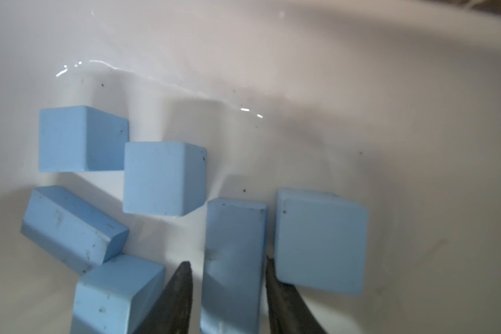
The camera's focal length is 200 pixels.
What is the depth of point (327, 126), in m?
0.100
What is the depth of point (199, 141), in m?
0.111
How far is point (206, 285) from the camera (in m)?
0.096
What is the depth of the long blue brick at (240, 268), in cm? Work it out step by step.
Real span ≈ 2.9 cm
Edges: (203, 266), (263, 270)
Span in the image = √((263 - 203)² + (270 - 266)²) = 60 px
Depth = focal length · real span / span in the image = 200 · 2.9 / 60 = 9.7 cm
